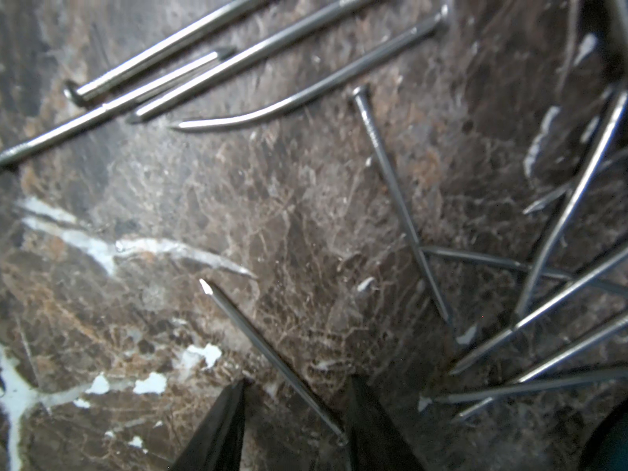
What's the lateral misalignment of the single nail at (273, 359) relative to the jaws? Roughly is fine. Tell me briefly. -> Maybe 7 mm left.
